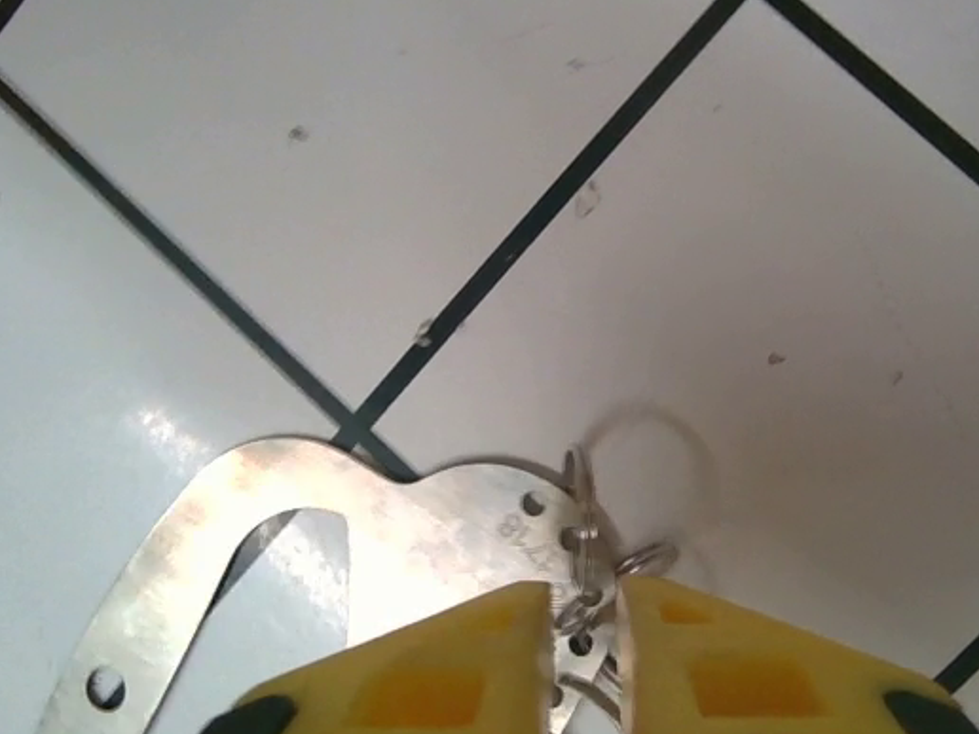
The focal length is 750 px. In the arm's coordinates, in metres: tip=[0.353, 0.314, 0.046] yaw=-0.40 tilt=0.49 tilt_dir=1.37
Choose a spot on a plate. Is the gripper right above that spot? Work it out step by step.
Plate: at (399, 514)
Where the gripper would land: (604, 550)
Offset right in the picture ≈ -0.036 m
Offset up in the picture ≈ 0.005 m
Picture right, in the arm's axes = (cos(yaw), sin(yaw)) = (cos(-0.40), sin(-0.40)) = (0.921, -0.389)
Picture up, in the arm's axes = (-sin(yaw), cos(yaw)) = (0.389, 0.921)
Move = offset right * picture right + offset up * picture up = -0.036 * (0.921, -0.389) + 0.005 * (0.389, 0.921) = (-0.031, 0.019) m
Target = tip + move = (0.353, 0.314) + (-0.031, 0.019) = (0.322, 0.333) m
Distance to move = sqrt((-0.031)^2 + 0.019^2) = 0.036 m
Lined up (within 0.02 m)? 0.036 >= 0.02, so no
